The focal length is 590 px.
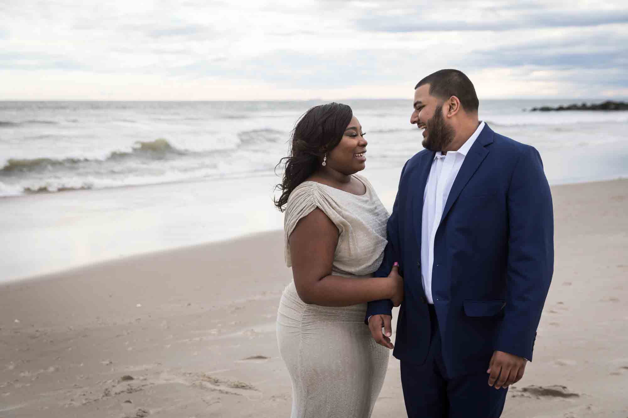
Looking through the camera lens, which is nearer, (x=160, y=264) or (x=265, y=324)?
(x=265, y=324)

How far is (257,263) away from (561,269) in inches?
138

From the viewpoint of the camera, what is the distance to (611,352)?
443 cm

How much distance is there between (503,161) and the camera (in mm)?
2285

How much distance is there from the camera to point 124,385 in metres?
4.23

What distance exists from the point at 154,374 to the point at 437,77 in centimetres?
315

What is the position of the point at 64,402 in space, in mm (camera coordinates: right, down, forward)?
(-1689, 1313, 3996)

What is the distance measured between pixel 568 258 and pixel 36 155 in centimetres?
1532

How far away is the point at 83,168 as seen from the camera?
16.5m

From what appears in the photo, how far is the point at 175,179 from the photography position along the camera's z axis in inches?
599

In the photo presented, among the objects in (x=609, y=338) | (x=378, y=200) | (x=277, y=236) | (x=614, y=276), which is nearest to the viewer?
(x=378, y=200)

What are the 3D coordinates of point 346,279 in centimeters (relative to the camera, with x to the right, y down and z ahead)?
(14, 30, 248)

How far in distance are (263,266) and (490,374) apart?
4.92 m

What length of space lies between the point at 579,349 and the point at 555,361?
30 centimetres

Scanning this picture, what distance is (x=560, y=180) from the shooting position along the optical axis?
13.5m

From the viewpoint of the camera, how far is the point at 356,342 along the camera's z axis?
2.63 m

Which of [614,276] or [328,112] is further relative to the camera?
[614,276]

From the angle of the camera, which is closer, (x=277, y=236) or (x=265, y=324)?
(x=265, y=324)

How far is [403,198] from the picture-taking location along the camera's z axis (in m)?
2.59

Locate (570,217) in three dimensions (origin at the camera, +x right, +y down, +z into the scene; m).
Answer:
(4.05, 0.14, 9.30)

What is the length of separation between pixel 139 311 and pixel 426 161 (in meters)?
4.02

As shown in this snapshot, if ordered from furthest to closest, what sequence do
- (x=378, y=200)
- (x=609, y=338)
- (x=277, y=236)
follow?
(x=277, y=236)
(x=609, y=338)
(x=378, y=200)

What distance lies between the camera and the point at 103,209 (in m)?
10.4
